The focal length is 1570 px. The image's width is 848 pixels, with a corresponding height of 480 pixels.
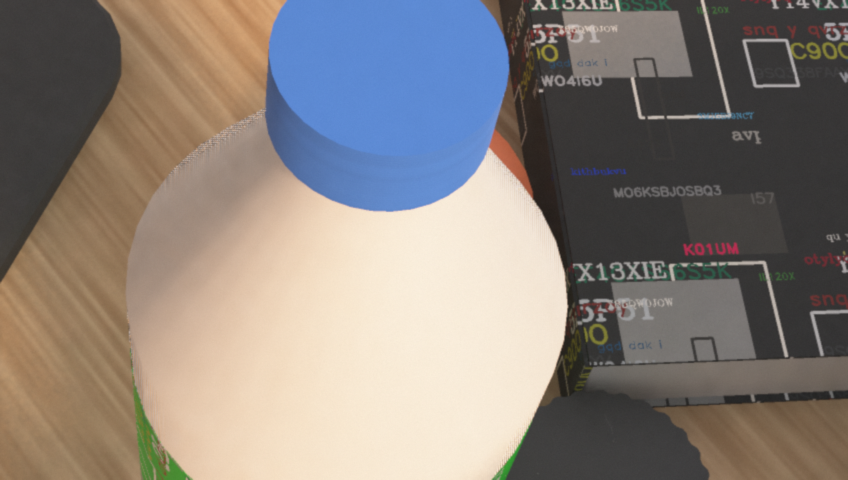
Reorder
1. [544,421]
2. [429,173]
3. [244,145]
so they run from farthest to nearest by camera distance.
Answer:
[544,421] > [244,145] > [429,173]

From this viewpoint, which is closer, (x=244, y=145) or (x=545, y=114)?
(x=244, y=145)

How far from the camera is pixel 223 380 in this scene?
225 mm

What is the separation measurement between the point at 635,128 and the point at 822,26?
0.220 feet

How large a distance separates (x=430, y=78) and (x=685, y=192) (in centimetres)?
21.3

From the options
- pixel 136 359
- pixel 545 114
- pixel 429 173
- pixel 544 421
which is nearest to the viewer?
pixel 429 173

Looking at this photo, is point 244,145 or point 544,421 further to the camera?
point 544,421

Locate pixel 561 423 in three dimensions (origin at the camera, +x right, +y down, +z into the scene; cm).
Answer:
(3.3, 4.4, 37.5)

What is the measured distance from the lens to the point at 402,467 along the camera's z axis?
0.229 meters

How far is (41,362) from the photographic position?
382mm

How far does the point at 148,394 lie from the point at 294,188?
2.06 inches

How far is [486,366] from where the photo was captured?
228mm

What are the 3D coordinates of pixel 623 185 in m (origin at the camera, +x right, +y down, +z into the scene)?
(0.050, -0.014, 0.396)

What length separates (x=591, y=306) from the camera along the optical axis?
37.7 cm

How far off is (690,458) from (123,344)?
140 mm

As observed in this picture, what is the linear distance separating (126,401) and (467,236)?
186 mm

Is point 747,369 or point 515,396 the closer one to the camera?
point 515,396

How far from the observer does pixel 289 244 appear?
0.692 feet

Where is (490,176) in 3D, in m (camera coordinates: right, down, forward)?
(0.009, -0.009, 0.222)

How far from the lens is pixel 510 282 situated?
22.7cm

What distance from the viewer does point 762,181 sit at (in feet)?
1.318

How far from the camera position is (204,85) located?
1.404 ft

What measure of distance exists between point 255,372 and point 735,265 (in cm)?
19.5
